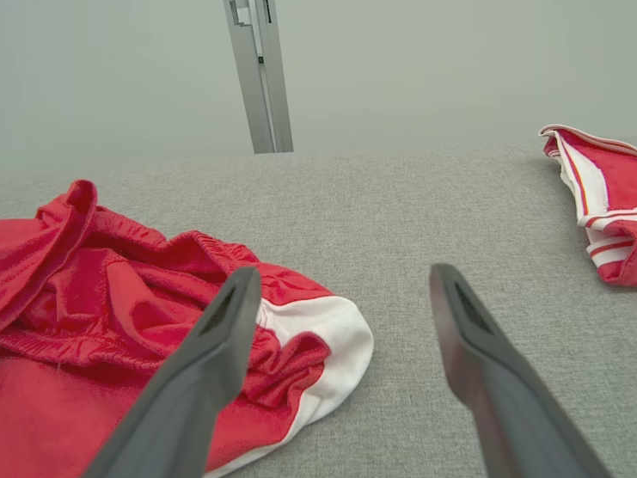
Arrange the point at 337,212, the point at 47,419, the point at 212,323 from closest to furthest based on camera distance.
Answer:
1. the point at 212,323
2. the point at 47,419
3. the point at 337,212

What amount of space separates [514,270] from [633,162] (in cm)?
15.1

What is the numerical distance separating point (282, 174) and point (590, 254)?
270 millimetres

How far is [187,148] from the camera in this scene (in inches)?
31.68

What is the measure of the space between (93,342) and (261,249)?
12.6cm

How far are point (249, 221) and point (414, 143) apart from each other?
1.686 feet

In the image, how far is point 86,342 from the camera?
0.210 meters

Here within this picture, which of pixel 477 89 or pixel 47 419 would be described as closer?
pixel 47 419

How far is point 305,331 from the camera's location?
194 millimetres

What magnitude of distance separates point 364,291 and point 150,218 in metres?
0.198

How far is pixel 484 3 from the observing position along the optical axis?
0.642 m

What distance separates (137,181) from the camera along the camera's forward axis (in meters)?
0.435

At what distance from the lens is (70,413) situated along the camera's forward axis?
0.617 feet

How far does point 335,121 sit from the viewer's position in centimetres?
76.2

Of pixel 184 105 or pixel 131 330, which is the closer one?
pixel 131 330

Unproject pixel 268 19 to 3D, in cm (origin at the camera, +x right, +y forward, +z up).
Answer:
(-8.0, 68.0, 35.0)

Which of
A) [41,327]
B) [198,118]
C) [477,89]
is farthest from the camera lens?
[198,118]

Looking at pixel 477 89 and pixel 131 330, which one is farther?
pixel 477 89

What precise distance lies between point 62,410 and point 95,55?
2.348 feet

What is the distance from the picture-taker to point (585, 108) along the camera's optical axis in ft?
2.347

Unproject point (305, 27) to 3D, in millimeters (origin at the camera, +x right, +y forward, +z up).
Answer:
(-21, 683, 338)

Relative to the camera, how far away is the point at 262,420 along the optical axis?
0.624ft

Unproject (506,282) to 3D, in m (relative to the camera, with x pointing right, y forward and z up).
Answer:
(0.116, 0.259, -0.027)
